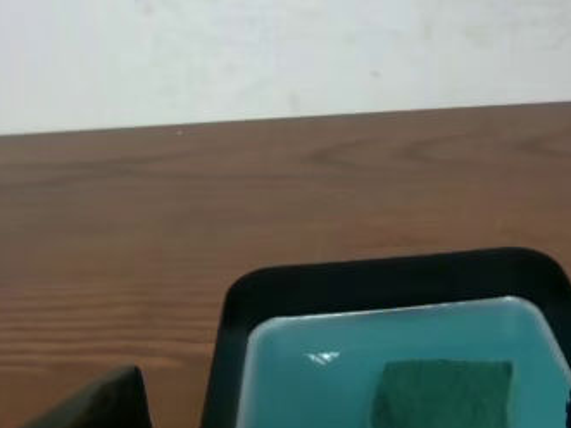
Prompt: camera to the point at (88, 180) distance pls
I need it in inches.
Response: 21.3 in.

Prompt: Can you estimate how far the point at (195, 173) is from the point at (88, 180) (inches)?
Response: 3.9 in.

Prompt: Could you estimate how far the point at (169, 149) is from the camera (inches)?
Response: 22.8 in.

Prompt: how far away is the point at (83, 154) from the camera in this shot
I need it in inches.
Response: 23.2 in.

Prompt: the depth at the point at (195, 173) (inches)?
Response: 20.8 in.

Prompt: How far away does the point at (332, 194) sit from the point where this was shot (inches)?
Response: 18.3 in.

